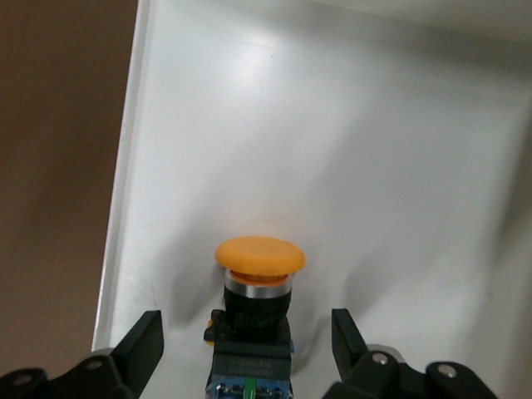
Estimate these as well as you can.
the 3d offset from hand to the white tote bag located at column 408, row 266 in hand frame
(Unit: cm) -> Not found
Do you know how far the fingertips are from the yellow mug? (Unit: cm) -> Not in this picture
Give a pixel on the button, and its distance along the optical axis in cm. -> column 258, row 287, 12.9cm
